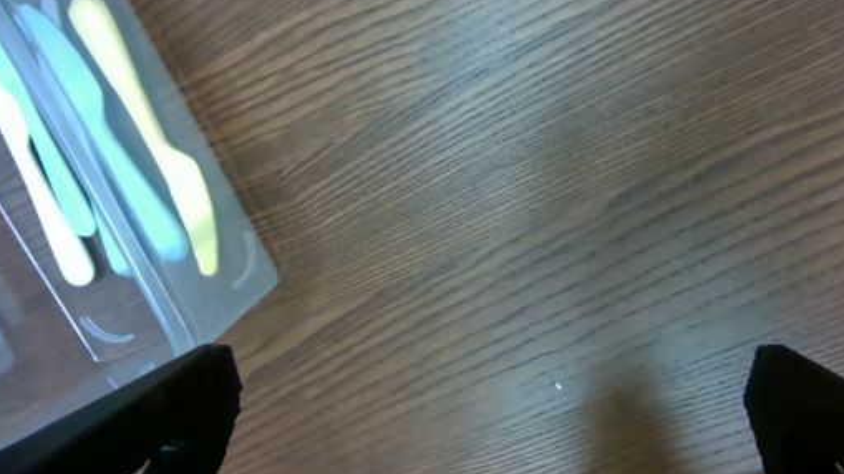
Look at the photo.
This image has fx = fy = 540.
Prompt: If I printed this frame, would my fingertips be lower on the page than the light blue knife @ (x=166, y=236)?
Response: Yes.

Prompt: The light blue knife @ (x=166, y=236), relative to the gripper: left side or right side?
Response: Left.

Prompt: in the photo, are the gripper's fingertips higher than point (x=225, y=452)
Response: Yes.

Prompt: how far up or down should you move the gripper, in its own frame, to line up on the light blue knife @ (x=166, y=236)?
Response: 9.6 centimeters down.

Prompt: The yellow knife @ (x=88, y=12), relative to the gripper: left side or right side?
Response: Left.

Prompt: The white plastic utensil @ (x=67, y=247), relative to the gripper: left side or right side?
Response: Left.

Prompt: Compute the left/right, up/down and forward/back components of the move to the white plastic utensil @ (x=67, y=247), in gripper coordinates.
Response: 26.9 centimeters left, 11.1 centimeters down, 21.9 centimeters forward.

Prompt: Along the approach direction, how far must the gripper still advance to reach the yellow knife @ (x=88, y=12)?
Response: About 24.0 centimeters.

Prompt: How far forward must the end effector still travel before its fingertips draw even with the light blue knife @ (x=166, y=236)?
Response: About 20.9 centimeters.

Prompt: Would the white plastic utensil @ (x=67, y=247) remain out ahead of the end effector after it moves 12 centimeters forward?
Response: Yes.

